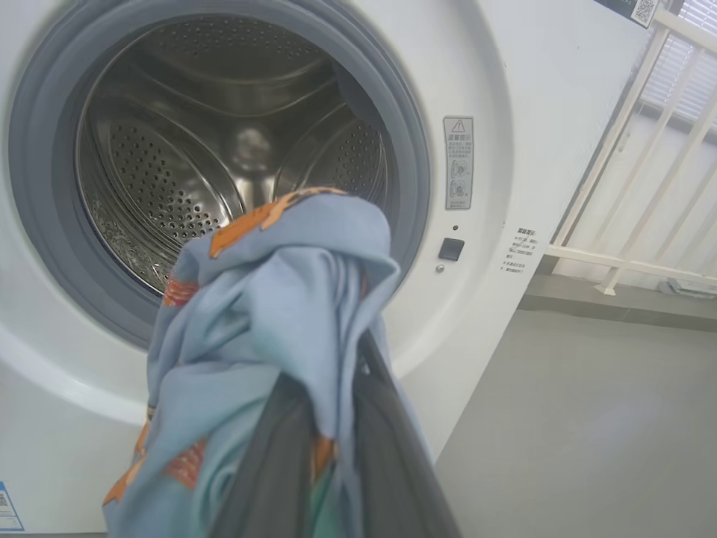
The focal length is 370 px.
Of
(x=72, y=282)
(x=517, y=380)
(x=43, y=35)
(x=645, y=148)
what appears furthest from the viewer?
(x=645, y=148)

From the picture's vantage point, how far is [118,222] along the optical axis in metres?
0.372

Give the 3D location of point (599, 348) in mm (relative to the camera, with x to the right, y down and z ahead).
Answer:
(878, 291, 1318)

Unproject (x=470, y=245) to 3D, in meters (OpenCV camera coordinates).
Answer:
(0.111, -0.023, 0.367)

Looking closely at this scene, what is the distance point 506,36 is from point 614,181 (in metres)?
1.435

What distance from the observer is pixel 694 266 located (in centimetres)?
165.8

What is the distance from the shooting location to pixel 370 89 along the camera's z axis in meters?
0.282

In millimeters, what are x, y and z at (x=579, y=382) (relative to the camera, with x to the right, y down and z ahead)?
(669, 343, 1087)

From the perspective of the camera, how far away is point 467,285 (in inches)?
14.93

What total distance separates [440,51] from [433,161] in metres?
0.082

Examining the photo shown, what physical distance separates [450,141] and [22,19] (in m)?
0.313

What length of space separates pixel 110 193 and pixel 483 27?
1.214ft

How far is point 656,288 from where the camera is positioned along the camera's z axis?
1.721 m

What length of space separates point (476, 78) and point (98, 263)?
14.63 inches

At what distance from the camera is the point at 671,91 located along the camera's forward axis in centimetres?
116.0

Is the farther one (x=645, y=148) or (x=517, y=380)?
(x=645, y=148)

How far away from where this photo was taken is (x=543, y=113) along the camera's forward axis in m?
0.307

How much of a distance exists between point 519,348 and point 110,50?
124.6cm

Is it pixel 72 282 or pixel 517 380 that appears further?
pixel 517 380

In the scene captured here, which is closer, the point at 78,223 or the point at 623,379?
the point at 78,223

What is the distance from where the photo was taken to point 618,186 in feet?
4.646

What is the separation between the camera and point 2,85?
0.227 m

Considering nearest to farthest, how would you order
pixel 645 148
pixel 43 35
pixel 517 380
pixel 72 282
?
1. pixel 43 35
2. pixel 72 282
3. pixel 517 380
4. pixel 645 148
